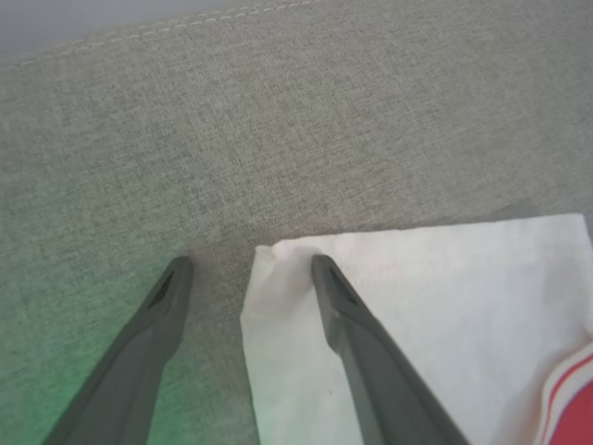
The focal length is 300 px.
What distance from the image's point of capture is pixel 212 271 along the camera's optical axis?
0.095m

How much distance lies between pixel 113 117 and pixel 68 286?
54 millimetres

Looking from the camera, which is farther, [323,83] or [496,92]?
[496,92]

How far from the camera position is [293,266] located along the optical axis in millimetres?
100

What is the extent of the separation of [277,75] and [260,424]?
0.390 ft

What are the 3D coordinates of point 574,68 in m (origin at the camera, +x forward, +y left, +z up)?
(0.168, -0.143, 0.080)

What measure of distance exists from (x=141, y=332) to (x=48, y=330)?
1.49 inches

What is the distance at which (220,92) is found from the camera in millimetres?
102

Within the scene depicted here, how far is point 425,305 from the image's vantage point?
116 millimetres

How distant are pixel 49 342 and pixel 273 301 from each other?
0.069 meters

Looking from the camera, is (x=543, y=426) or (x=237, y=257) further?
(x=543, y=426)

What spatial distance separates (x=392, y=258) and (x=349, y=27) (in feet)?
0.298

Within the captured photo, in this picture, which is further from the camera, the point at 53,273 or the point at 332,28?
the point at 332,28

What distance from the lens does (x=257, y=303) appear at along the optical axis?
96 millimetres

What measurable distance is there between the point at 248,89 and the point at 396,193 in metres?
0.065

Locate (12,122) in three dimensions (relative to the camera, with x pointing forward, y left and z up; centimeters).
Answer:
(7.9, 8.5, 3.0)

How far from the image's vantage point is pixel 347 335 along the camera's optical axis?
2.88 inches

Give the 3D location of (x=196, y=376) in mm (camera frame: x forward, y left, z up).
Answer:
(88, 31, -48)

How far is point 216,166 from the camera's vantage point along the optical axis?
9.9 centimetres

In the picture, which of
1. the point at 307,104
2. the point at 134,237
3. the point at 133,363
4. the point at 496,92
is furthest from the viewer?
the point at 496,92

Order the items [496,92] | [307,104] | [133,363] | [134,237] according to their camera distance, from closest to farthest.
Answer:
[133,363], [134,237], [307,104], [496,92]

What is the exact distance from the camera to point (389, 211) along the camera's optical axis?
0.378 feet

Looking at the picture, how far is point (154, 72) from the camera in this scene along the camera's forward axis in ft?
0.312
